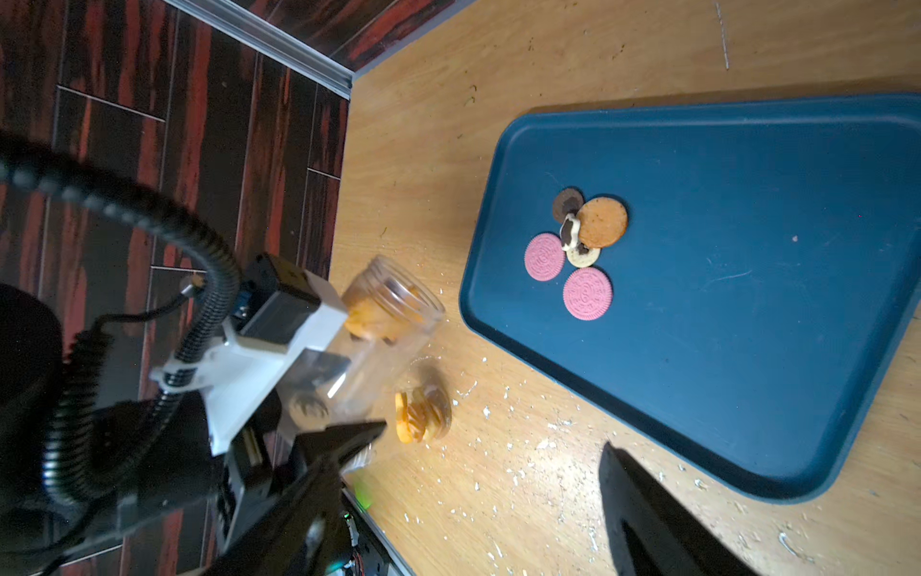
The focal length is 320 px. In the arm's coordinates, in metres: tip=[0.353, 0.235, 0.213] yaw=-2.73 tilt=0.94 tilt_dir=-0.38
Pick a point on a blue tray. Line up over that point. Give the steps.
Blue tray: pixel (748, 348)
Where the gripper would land: (658, 391)
Error right in the picture ~ 0.053 m
Error up in the picture ~ 0.031 m
Picture right, in the arm's axes = (cos(yaw), sin(yaw)) = (cos(-2.73), sin(-2.73)) = (-0.916, -0.400)
Picture up, in the arm's axes = (-sin(yaw), cos(yaw)) = (0.400, -0.916)
Move = error right * picture right + error up * picture up = 0.053 * (-0.916, -0.400) + 0.031 * (0.400, -0.916) = (-0.036, -0.050) m
Target = tip + move = (0.353, 0.235) + (-0.036, -0.050) = (0.317, 0.185) m
Distance to move = sqrt((-0.036)**2 + (-0.050)**2) = 0.062 m
Lined up to begin with (within 0.02 m)? 0.062 >= 0.02, so no
